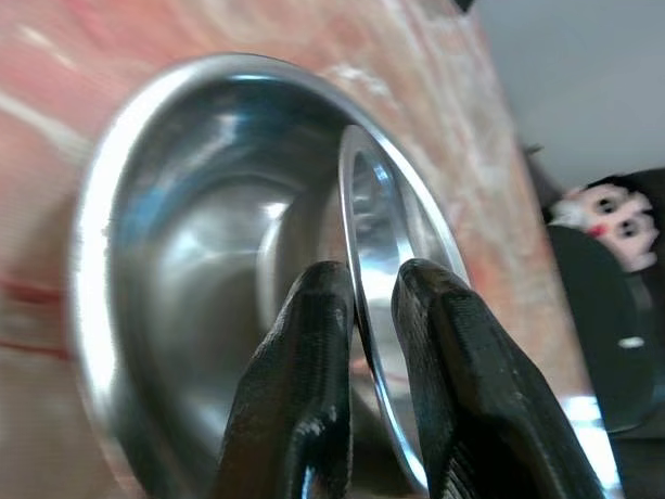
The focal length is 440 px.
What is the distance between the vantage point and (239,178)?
0.17 meters

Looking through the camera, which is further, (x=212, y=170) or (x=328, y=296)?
(x=212, y=170)

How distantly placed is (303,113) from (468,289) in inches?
4.63

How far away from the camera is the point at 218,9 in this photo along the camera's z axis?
216 mm

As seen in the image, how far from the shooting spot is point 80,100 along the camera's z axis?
0.14m

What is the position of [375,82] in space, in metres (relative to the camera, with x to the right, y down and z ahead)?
(0.032, -0.123, 0.318)

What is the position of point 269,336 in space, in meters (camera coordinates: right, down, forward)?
(-0.010, 0.014, 0.072)

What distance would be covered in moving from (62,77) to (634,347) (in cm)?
108.1

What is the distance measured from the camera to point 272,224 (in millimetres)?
175

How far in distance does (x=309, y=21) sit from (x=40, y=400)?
0.26m

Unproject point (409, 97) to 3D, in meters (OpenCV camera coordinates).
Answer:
(0.064, -0.126, 0.358)

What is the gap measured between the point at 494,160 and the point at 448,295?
1.424 ft

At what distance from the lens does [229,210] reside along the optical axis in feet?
0.54

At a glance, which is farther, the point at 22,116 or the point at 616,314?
the point at 616,314

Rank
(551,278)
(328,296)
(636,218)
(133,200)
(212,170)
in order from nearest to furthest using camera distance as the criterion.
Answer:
(328,296) < (133,200) < (212,170) < (551,278) < (636,218)

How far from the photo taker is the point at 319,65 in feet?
0.88

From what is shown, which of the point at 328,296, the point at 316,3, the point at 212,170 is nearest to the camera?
the point at 328,296

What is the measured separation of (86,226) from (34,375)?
0.133 ft

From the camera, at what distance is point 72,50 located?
0.15 m

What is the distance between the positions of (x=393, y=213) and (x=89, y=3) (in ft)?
0.46

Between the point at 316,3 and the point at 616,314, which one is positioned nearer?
the point at 316,3

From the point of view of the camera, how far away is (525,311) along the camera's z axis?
377 millimetres

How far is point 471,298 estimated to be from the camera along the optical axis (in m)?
0.08
